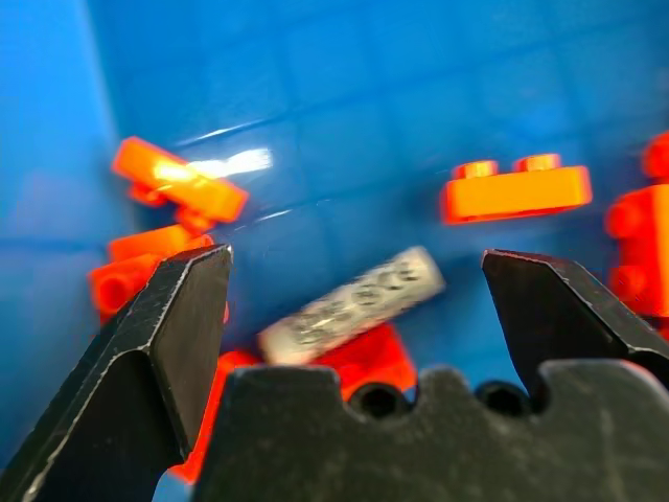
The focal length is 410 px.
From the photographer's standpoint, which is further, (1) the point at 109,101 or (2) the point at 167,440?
(1) the point at 109,101

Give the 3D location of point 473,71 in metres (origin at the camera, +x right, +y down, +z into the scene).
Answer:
(0.039, -0.049, 0.112)

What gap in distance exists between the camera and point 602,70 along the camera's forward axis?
109 millimetres

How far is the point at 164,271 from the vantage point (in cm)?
8.0

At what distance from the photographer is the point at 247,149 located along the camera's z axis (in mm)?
115

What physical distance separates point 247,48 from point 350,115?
0.036 meters

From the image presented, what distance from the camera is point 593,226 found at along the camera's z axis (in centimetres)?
10.6

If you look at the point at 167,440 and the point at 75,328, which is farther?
the point at 75,328

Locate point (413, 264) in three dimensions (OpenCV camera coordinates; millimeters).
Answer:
(20, 3, 99)

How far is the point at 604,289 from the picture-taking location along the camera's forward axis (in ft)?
0.236

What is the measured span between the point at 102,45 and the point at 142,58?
0.013 meters

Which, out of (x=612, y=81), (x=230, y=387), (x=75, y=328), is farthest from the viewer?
(x=612, y=81)

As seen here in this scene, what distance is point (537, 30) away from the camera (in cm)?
11.2

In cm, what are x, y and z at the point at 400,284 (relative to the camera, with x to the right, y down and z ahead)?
(1.7, 0.8, 9.9)

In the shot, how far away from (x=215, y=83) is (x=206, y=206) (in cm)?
4.1

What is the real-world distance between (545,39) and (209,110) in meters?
0.095

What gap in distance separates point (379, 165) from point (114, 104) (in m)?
0.079

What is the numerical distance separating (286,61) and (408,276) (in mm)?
70

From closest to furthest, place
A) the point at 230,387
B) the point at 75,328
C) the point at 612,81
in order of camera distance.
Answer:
the point at 230,387 < the point at 75,328 < the point at 612,81

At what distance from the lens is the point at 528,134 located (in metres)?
0.110

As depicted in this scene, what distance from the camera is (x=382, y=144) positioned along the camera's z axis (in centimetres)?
11.2

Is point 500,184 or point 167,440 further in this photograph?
point 500,184

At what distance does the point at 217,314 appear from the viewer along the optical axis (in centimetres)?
9.1
